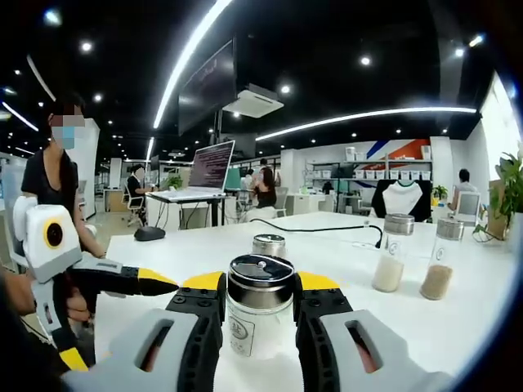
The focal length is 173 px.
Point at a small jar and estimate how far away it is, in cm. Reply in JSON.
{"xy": [269, 245], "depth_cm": 20.9}
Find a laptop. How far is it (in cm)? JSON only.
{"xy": [208, 167], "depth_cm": 80.3}
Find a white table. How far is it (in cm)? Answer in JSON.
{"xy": [343, 245], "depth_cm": 43.7}
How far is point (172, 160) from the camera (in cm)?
559.3
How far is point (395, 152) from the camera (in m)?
3.700
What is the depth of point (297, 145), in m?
5.663
